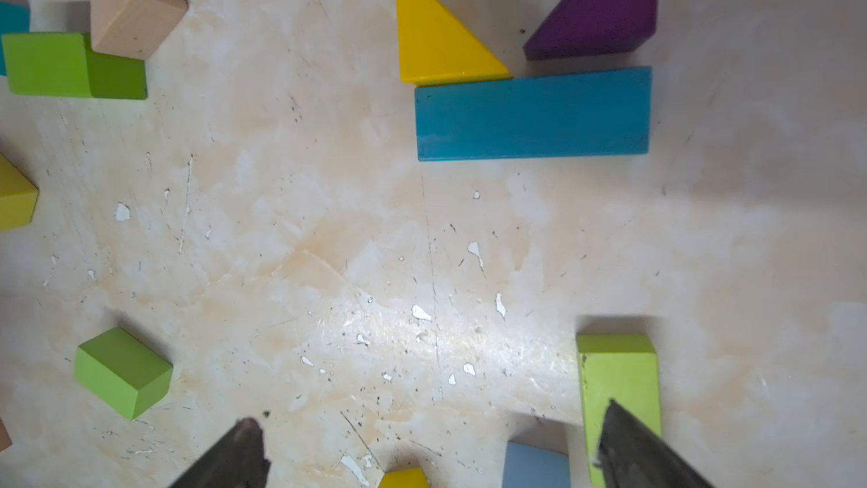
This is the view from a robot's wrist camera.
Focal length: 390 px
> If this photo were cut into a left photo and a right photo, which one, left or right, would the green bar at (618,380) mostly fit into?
Right
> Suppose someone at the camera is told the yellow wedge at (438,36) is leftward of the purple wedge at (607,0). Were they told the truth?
Yes
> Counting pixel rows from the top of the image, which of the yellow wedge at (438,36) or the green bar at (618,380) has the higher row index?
The green bar
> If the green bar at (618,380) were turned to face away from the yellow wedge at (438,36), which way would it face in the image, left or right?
Right
